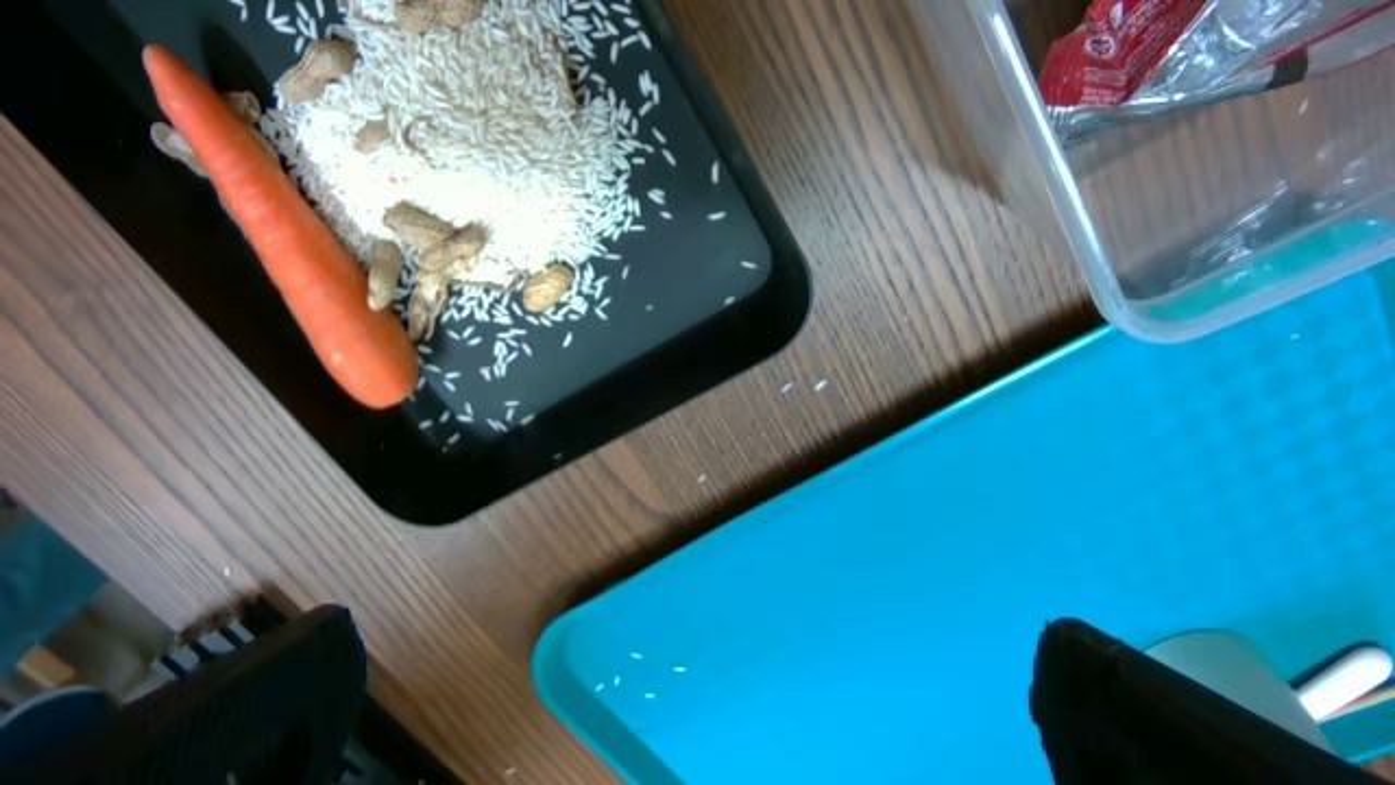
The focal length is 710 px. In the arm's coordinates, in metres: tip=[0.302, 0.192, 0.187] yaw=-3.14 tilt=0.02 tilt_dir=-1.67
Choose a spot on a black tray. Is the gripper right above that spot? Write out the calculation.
Black tray: at (705, 312)
Going straight down, the gripper lands at: (697, 267)
Gap right in the picture: about 0.003 m
Gap up in the picture: about -0.018 m
Picture right, in the arm's axes = (cos(yaw), sin(yaw)) = (cos(-3.14), sin(-3.14)) = (-1.000, -0.002)
Picture up, in the arm's axes = (-sin(yaw), cos(yaw)) = (0.002, -1.000)
Move = gap right * picture right + gap up * picture up = 0.003 * (-1.000, -0.002) + (-0.018) * (0.002, -1.000) = (-0.003, 0.018) m
Goal = tip + move = (0.302, 0.192) + (-0.003, 0.018) = (0.299, 0.210) m
Length of the move = sqrt((-0.003)^2 + 0.018^2) = 0.018 m
Lined up (within 0.02 m)? 0.018 < 0.02, so yes
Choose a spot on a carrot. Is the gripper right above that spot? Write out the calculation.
Carrot: at (356, 336)
Going straight down, the gripper lands at: (697, 267)
Gap right in the picture: about -0.124 m
Gap up in the picture: about -0.020 m
Picture right, in the arm's axes = (cos(yaw), sin(yaw)) = (cos(-3.14), sin(-3.14)) = (-1.000, -0.002)
Picture up, in the arm's axes = (-sin(yaw), cos(yaw)) = (0.002, -1.000)
Move = gap right * picture right + gap up * picture up = -0.124 * (-1.000, -0.002) + (-0.020) * (0.002, -1.000) = (0.124, 0.020) m
Goal = tip + move = (0.302, 0.192) + (0.124, 0.020) = (0.426, 0.212) m
Length of the move = sqrt(0.124^2 + 0.020^2) = 0.126 m
Lined up (within 0.02 m)? 0.126 >= 0.02, so no
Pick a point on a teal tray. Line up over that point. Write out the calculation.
Teal tray: at (1145, 491)
Going straight down, the gripper lands at: (697, 267)
Gap right in the picture: about 0.199 m
Gap up in the picture: about -0.098 m
Picture right, in the arm's axes = (cos(yaw), sin(yaw)) = (cos(-3.14), sin(-3.14)) = (-1.000, -0.002)
Picture up, in the arm's axes = (-sin(yaw), cos(yaw)) = (0.002, -1.000)
Move = gap right * picture right + gap up * picture up = 0.199 * (-1.000, -0.002) + (-0.098) * (0.002, -1.000) = (-0.199, 0.098) m
Goal = tip + move = (0.302, 0.192) + (-0.199, 0.098) = (0.103, 0.290) m
Length of the move = sqrt((-0.199)^2 + 0.098^2) = 0.222 m
Lined up already (within 0.02 m)? 0.222 >= 0.02, so no
